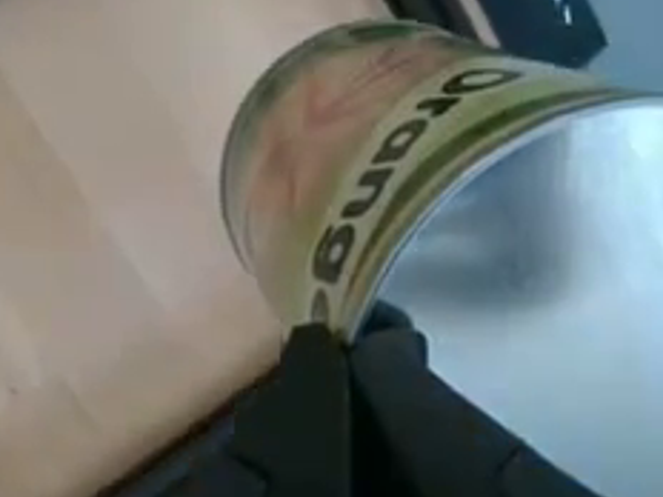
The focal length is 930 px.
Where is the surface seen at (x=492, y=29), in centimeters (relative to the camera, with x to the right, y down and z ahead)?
(6.9, -9.6, 40.9)

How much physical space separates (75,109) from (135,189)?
0.128ft

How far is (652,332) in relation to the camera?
14.3cm

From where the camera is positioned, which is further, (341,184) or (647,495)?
(647,495)

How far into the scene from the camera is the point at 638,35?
4.858ft

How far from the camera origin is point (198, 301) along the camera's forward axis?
0.38 meters

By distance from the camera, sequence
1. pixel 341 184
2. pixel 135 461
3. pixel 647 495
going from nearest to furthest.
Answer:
pixel 341 184
pixel 647 495
pixel 135 461

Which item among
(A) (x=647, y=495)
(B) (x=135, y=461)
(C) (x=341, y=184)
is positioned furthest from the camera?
(B) (x=135, y=461)

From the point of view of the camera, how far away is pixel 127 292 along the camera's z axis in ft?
1.19

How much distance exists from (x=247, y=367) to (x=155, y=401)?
4.1 centimetres

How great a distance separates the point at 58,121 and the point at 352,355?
278 mm

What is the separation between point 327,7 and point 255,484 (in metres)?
0.34

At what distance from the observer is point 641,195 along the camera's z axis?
0.13m

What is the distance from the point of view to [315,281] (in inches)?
4.40

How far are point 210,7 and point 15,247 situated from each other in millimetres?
122

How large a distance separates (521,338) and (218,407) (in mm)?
260

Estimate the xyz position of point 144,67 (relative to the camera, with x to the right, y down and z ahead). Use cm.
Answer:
(-7.4, -7.1, 35.5)

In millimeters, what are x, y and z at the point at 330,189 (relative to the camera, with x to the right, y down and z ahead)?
(0, -7, 116)

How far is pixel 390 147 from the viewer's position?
0.368ft

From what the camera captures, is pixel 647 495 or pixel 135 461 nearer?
pixel 647 495

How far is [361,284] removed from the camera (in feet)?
0.34

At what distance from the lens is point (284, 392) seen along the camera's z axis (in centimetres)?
8.3
